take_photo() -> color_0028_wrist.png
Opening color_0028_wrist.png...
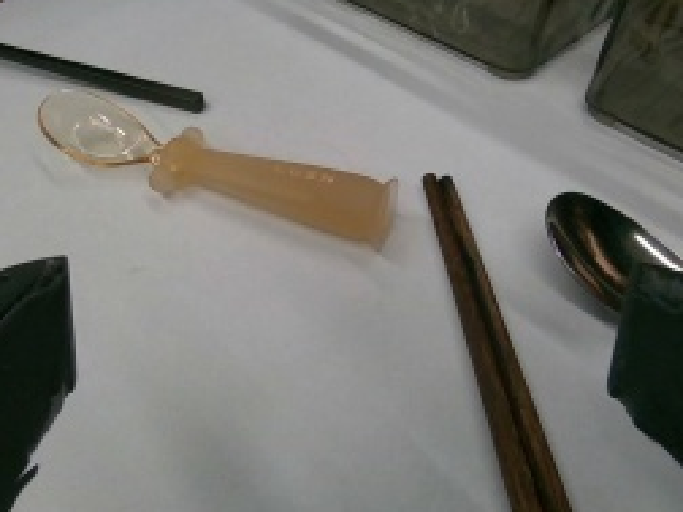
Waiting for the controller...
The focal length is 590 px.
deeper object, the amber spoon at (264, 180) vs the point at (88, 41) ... The point at (88, 41)
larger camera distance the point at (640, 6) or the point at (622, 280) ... The point at (640, 6)
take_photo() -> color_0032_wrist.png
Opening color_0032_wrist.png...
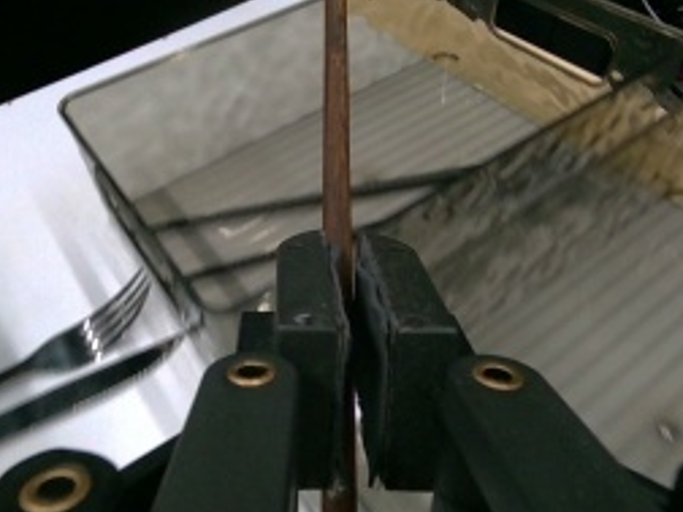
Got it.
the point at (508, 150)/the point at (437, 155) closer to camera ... The point at (508, 150)
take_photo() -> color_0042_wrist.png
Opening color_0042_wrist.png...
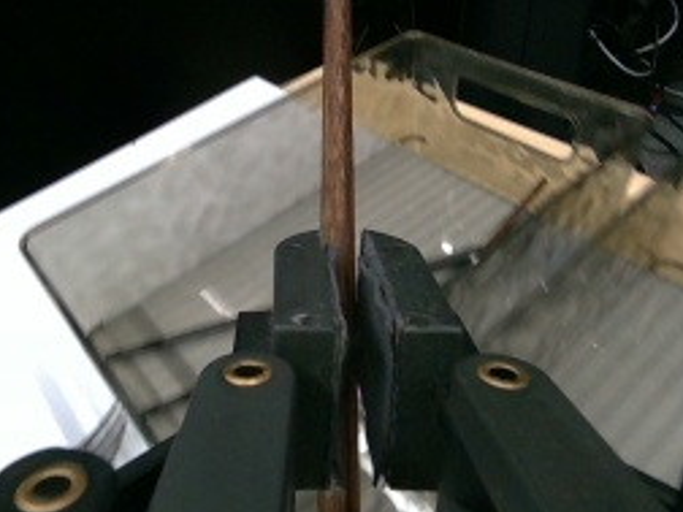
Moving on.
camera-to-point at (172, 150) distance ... 42.9 centimetres
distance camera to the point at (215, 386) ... 6.7 centimetres
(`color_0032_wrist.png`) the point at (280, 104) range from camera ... 35.2 centimetres
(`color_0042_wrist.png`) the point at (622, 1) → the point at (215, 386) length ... 163.1 centimetres
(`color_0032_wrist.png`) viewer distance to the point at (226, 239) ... 30.5 centimetres
